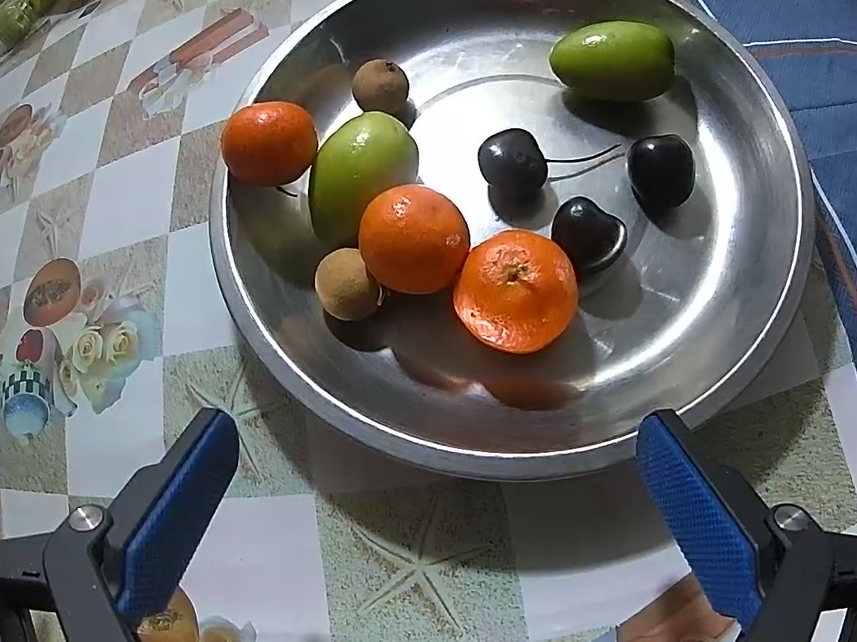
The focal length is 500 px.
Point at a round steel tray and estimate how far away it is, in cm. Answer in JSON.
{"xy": [686, 318], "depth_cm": 16.7}
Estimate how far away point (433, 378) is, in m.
0.174
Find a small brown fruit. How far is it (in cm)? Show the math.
Position in the image: (379, 88)
Edges: (353, 81), (408, 92)
Apparent span = sqrt((408 - 353)^2 + (92 - 81)^2) = 56 px
True span: about 2.5 cm
Distance from the camera = focal length * true span / apparent span = 500 * 2.5 / 56 = 22.3 cm
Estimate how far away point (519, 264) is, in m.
0.152
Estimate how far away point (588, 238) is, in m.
0.166
